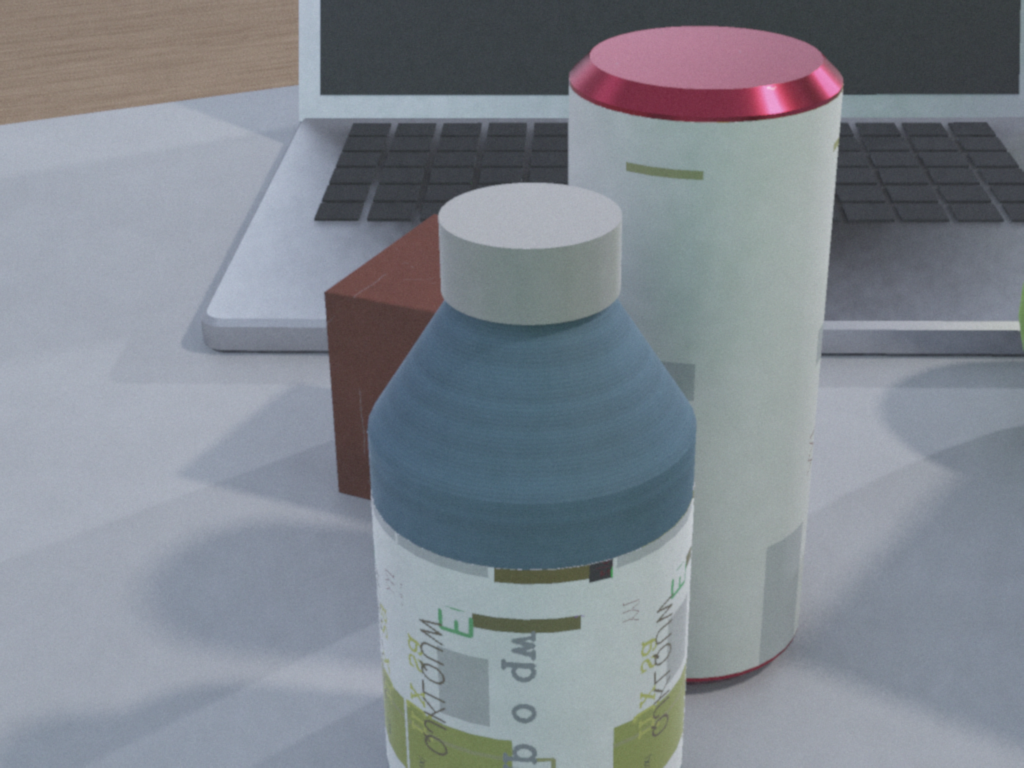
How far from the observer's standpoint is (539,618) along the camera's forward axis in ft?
0.86

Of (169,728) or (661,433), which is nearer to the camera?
(661,433)

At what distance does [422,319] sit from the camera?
0.39m

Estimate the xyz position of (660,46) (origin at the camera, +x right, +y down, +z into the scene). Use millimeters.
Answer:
(29, -67, 315)

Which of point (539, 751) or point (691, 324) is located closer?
point (539, 751)

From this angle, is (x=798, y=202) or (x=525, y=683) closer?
(x=525, y=683)

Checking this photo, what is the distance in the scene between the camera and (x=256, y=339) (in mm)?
497

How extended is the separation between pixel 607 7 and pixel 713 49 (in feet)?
1.22

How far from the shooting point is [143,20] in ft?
12.91

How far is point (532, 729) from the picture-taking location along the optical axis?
10.74 inches

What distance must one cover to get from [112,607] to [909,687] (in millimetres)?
185

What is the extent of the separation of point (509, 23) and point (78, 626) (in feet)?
1.25

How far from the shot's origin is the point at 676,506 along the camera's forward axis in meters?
0.27

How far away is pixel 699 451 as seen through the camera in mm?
318

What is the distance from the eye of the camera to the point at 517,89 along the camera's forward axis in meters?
0.67

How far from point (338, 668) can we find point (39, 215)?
320 mm

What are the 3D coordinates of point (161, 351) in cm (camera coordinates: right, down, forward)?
(-11.1, -1.0, 50.4)
